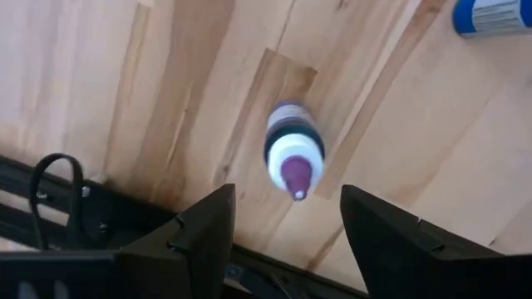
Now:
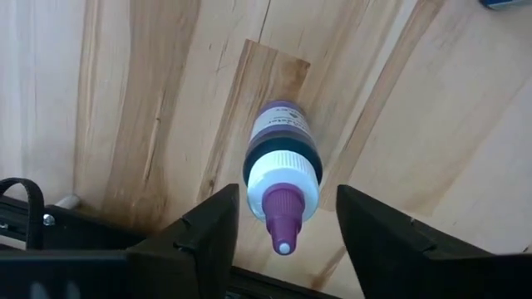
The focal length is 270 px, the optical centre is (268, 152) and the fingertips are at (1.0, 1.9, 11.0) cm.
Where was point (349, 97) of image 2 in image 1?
[349, 99]
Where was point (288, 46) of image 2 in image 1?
[300, 56]
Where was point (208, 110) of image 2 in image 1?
[229, 104]
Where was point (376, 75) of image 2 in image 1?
[372, 83]
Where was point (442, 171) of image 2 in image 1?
[426, 165]
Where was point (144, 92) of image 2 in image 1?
[176, 87]
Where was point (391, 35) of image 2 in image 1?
[385, 51]
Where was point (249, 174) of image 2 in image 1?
[268, 155]
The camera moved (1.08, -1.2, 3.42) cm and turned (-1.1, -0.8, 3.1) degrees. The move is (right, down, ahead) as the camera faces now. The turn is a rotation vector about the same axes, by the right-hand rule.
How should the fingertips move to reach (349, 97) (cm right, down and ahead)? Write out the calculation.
Same point in image 1: (349, 99)
Lens distortion: small
With the camera's turn undone = (349, 99) rotated by (1.1, 0.8, -3.1) degrees = (350, 89)
Shift in y = 89 - 97 = -8 px, too small to triangulate
Estimated depth ≈ 18.1 cm
Right of the camera = (x - centre x) * depth / focal length = (349 - 268) * 18.1 / 270 = 5.4 cm
Down from the camera = (y - centre y) * depth / focal length = (97 - 152) * 18.1 / 270 = -3.7 cm
From the fingertips = (right, down, depth) - fingertips = (5.4, -3.7, 18.1) - (1.0, 1.9, 11.0) = (4.4, -5.6, 7.1) cm
Between the fingers? no
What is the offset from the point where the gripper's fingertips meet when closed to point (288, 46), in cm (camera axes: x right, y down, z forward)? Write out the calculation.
Same point in image 1: (300, 56)
Lens distortion: small
With the camera's turn undone = (300, 56) rotated by (1.1, 0.8, -3.1) degrees = (299, 48)
Shift in x = 299 - 288 = 11 px
Pixels from centre = 299 - 268 = 31 px
Depth = (focal length * move right - pixels from centre * move ahead) / shift = (270 * 1.08 - 31 * 3.42) / 11 = (291.6 - 106.02) / 11 = 185.58 / 11 = 16.9 cm
Right of the camera = (x - centre x) * depth / focal length = (288 - 268) * 16.9 / 270 = 1.3 cm
Down from the camera = (y - centre y) * depth / focal length = (46 - 152) * 16.9 / 270 = -6.6 cm
From the fingertips = (right, down, depth) - fingertips = (1.3, -6.6, 16.9) - (1.0, 1.9, 11.0) = (0.3, -8.5, 5.9) cm
Between the fingers? no
